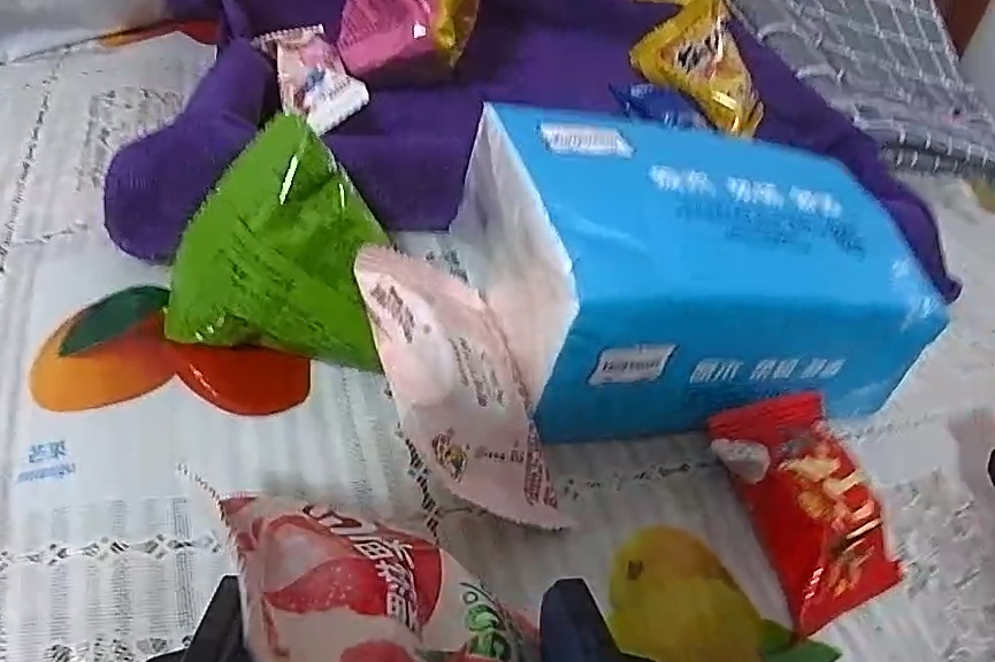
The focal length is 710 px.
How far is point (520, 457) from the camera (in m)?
0.172
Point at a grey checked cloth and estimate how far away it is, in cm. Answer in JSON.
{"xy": [846, 14], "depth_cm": 42.4}
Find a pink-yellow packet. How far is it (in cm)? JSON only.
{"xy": [449, 367], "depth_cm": 16.3}
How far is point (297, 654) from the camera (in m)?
0.095
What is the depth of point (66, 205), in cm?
22.9
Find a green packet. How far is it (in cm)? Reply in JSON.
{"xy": [263, 268], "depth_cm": 17.7}
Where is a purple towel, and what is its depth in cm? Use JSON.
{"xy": [551, 39], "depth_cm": 36.7}
